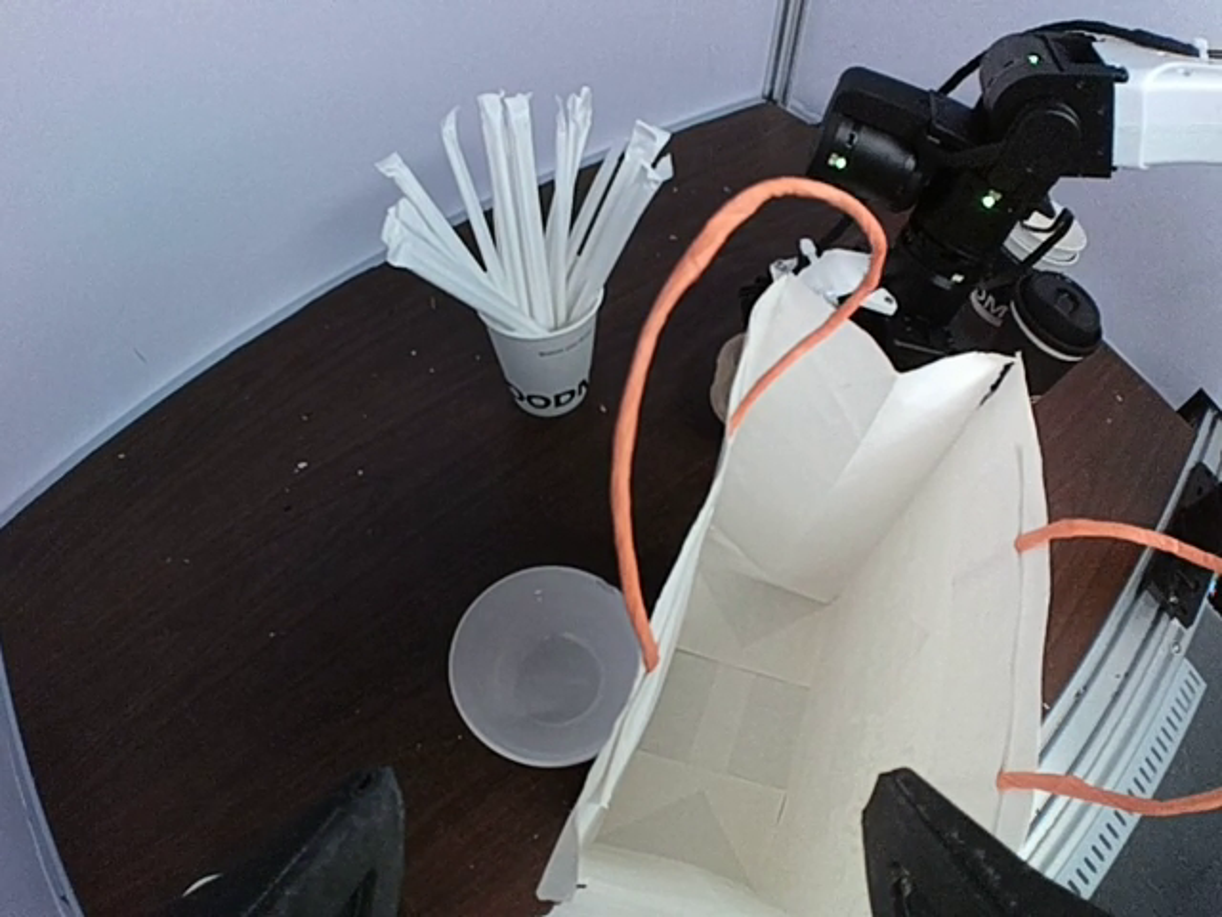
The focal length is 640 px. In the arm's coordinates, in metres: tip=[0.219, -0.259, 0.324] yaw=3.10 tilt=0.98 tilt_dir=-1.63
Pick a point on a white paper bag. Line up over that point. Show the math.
White paper bag: pixel (722, 778)
Where the gripper would land: (617, 827)
Gap right in the image: about 0.067 m
Gap up in the image: about 0.032 m
Image right, in the arm's axes = (cos(yaw), sin(yaw)) = (cos(3.10), sin(3.10)) = (-0.999, 0.042)
Image up, in the arm's axes = (-sin(yaw), cos(yaw)) = (-0.042, -0.999)
Move = gap right * image right + gap up * image up = 0.067 * (-0.999, 0.042) + 0.032 * (-0.042, -0.999) = (-0.068, -0.029) m
New position = tip + move = (0.219, -0.259) + (-0.068, -0.029) = (0.151, -0.288) m
Distance to move = sqrt((-0.068)^2 + (-0.029)^2) = 0.074 m
Lined up before the move (within 0.02 m)? 0.074 >= 0.02, so no
